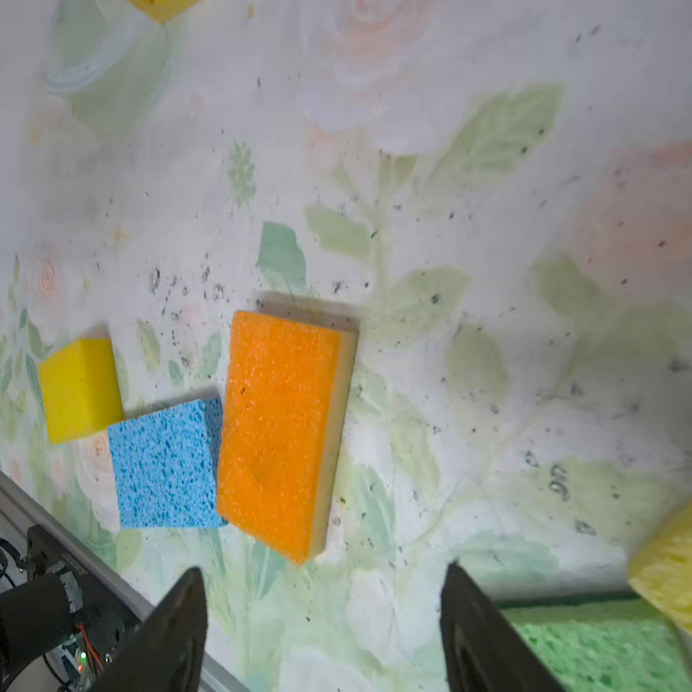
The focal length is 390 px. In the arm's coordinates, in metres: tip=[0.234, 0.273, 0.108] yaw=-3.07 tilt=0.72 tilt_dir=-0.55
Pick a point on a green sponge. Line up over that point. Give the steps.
Green sponge: pixel (608, 645)
Going straight down, the gripper lands at: (445, 472)
Gap right in the image ~ 0.061 m
Gap up in the image ~ -0.038 m
Image right, in the arm's axes = (cos(yaw), sin(yaw)) = (cos(-3.07), sin(-3.07)) = (-0.997, -0.072)
Image up, in the arm's axes = (-sin(yaw), cos(yaw)) = (0.072, -0.997)
Move = gap right * image right + gap up * image up = 0.061 * (-0.997, -0.072) + (-0.038) * (0.072, -0.997) = (-0.064, 0.033) m
New position = tip + move = (0.234, 0.273) + (-0.064, 0.033) = (0.170, 0.306) m
Length of the move = sqrt((-0.064)**2 + 0.033**2) = 0.072 m
Lined up before moving (within 0.02 m)? 0.072 >= 0.02, so no
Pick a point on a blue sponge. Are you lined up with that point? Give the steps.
Blue sponge: pixel (162, 445)
Going straight down, the gripper lands at: (445, 472)
Gap right in the image ~ -0.190 m
Gap up in the image ~ -0.013 m (as if seen from straight overhead; perspective puts the point's pixel above the landing spot)
Image right, in the arm's axes = (cos(yaw), sin(yaw)) = (cos(-3.07), sin(-3.07)) = (-0.997, -0.072)
Image up, in the arm's axes = (-sin(yaw), cos(yaw)) = (0.072, -0.997)
Move = gap right * image right + gap up * image up = -0.190 * (-0.997, -0.072) + (-0.013) * (0.072, -0.997) = (0.188, 0.027) m
New position = tip + move = (0.234, 0.273) + (0.188, 0.027) = (0.422, 0.300) m
Length of the move = sqrt(0.188**2 + 0.027**2) = 0.190 m
Lined up (within 0.02 m)? 0.190 >= 0.02, so no
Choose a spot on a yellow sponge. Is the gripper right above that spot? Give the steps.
Yellow sponge: pixel (82, 399)
Going straight down, the gripper lands at: (445, 472)
Gap right in the image ~ -0.278 m
Gap up in the image ~ 0.011 m
Image right, in the arm's axes = (cos(yaw), sin(yaw)) = (cos(-3.07), sin(-3.07)) = (-0.997, -0.072)
Image up, in the arm's axes = (-sin(yaw), cos(yaw)) = (0.072, -0.997)
Move = gap right * image right + gap up * image up = -0.278 * (-0.997, -0.072) + 0.011 * (0.072, -0.997) = (0.278, 0.009) m
New position = tip + move = (0.234, 0.273) + (0.278, 0.009) = (0.512, 0.282) m
Length of the move = sqrt(0.278**2 + 0.009**2) = 0.278 m
Lined up (within 0.02 m)? 0.278 >= 0.02, so no
